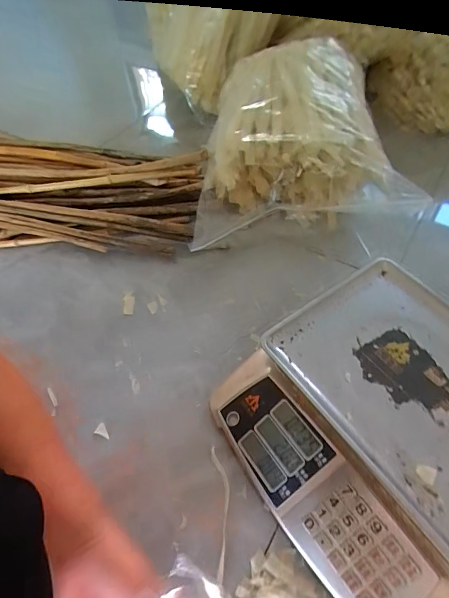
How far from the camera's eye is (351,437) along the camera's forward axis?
1.337ft

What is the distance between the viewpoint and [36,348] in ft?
2.055

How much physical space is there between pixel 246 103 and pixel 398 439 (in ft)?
2.107

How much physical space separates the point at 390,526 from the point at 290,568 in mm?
129

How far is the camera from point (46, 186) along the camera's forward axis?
834 mm

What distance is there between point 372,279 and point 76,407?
0.479 meters

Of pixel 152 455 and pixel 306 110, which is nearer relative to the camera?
pixel 152 455

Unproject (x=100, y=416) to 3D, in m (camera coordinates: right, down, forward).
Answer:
(-0.183, 0.174, 0.541)

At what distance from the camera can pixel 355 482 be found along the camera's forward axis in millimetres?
406

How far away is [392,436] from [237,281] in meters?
0.371

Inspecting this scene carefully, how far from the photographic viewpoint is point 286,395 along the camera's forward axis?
469mm

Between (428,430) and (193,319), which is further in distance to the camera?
(193,319)

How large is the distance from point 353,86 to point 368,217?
293 mm

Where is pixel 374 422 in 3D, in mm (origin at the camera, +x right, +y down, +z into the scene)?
(171, 141, 417)

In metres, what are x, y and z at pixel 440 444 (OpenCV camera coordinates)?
(0.237, 0.160, 0.401)

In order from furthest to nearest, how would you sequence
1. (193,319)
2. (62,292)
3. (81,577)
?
(62,292), (193,319), (81,577)

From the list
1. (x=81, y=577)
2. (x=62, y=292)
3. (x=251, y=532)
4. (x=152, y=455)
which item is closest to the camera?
(x=81, y=577)

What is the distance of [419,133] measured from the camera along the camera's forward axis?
0.940 metres

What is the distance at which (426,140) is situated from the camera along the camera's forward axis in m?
0.918

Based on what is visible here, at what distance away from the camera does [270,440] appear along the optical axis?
0.468 m

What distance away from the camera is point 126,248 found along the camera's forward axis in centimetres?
73.8

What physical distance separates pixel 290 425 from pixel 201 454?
13.3 cm

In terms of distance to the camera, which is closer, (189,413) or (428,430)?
(428,430)
